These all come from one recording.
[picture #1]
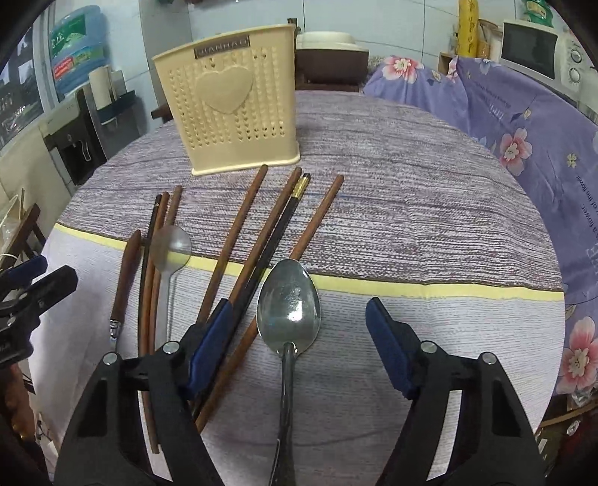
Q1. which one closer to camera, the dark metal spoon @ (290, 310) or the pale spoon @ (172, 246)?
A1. The dark metal spoon

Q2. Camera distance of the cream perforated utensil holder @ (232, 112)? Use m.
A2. 0.199 m

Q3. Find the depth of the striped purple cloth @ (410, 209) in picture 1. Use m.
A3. 0.193 m

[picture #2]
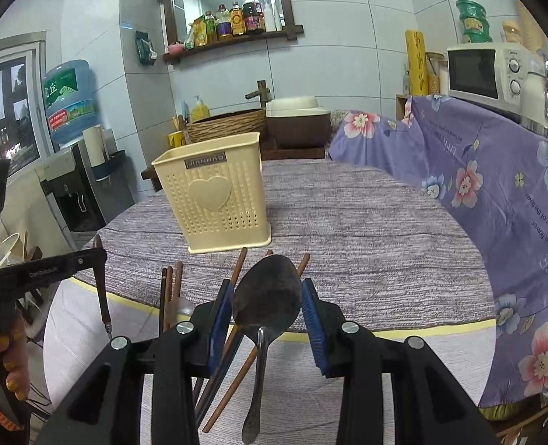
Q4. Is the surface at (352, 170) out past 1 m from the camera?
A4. No

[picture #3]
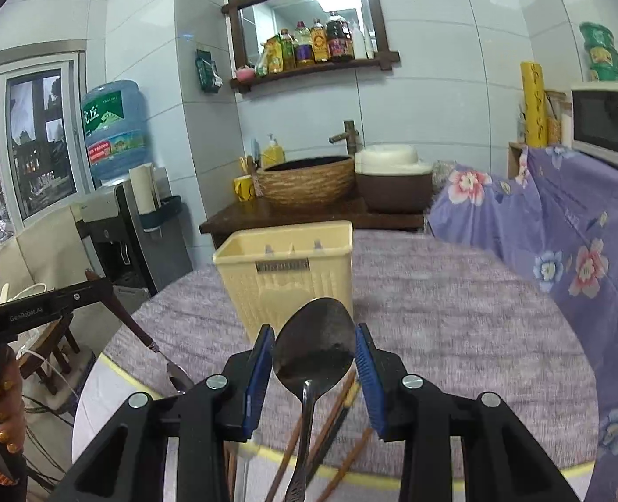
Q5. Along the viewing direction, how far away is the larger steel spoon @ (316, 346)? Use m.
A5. 0.112 m

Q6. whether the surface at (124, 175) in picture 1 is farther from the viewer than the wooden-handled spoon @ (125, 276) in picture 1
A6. Yes

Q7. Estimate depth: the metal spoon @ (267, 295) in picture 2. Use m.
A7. 0.113 m

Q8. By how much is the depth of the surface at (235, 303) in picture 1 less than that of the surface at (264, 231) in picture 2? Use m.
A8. 0.193 m

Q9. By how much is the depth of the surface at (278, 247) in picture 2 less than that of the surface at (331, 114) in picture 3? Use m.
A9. 0.780 m

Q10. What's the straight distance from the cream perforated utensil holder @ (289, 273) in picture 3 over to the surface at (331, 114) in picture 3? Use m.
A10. 1.072 m

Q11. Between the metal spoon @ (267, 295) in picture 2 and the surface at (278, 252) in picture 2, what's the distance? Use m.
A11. 0.211 m

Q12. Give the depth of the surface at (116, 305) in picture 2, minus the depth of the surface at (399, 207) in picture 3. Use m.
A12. -0.494 m

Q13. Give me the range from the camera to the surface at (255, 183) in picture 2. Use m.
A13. 0.285 m

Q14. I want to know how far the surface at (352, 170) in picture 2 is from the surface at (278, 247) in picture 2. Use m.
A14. 0.324 m

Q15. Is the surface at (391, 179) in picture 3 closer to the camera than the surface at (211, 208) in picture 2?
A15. No

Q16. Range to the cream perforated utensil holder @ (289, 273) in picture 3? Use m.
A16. 0.262 m

